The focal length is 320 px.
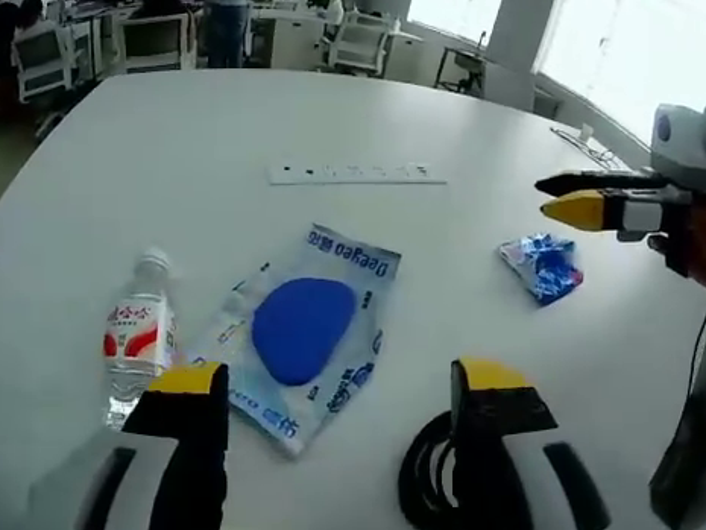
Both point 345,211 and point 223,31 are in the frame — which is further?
point 223,31

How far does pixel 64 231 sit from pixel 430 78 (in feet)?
11.94

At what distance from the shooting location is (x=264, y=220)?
0.35 metres

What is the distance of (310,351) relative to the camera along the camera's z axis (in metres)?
0.25

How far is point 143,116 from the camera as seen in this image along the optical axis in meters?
0.47

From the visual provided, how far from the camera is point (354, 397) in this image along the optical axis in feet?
0.79

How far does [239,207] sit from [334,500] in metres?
0.32

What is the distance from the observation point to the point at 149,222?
1.007 feet

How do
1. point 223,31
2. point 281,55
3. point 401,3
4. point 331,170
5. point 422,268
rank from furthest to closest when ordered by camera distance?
point 401,3 > point 281,55 > point 223,31 > point 331,170 > point 422,268

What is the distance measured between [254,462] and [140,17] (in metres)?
2.08

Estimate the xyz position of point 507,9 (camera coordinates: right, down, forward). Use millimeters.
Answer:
(1522, -2324, 2024)

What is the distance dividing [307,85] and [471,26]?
122.97 inches

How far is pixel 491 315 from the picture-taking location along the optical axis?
32.8 cm

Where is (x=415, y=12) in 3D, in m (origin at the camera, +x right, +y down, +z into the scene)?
(0.906, -3.383, 3.300)

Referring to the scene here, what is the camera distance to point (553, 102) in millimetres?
1950

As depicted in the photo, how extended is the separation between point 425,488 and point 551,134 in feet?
4.36

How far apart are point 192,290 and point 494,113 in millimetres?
1121

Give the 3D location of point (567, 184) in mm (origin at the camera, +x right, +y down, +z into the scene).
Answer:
(195, -66, 235)

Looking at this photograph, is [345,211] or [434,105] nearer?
[345,211]

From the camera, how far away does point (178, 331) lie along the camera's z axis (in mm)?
237

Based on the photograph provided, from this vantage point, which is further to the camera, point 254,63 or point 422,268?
point 254,63

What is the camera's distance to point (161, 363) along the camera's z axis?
17.4 centimetres

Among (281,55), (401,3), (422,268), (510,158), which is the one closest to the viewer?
(422,268)
